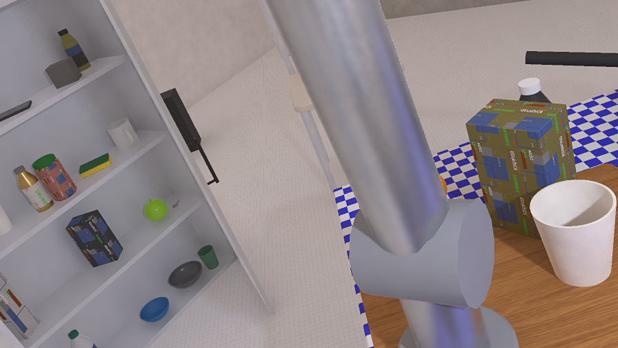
camera-nearest of the cup at (x=581, y=244) and the spot at pixel (x=458, y=305): the spot at pixel (x=458, y=305)
the spot at pixel (x=283, y=275) depth value: 204.0 cm
the box at (x=519, y=157) distance from viewpoint: 70.9 cm
estimated depth of the spot at pixel (x=321, y=291): 189.4 cm
